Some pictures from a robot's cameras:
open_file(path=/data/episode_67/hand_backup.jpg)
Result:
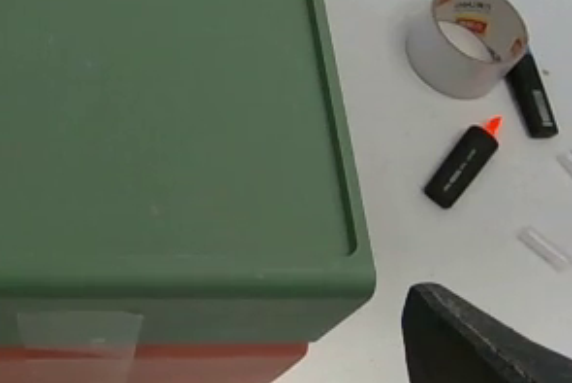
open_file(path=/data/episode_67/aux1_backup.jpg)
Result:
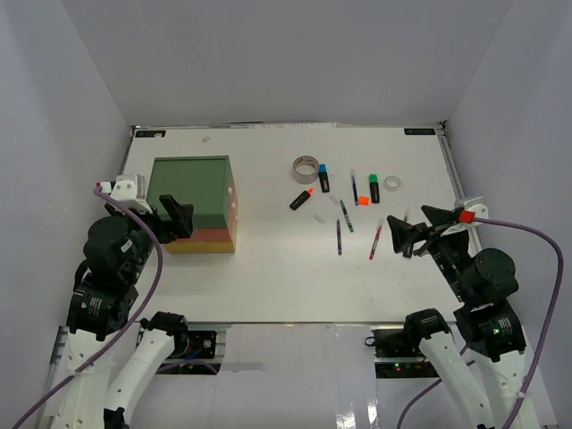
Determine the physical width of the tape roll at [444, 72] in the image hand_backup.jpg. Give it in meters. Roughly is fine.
Close to 0.10 meters.
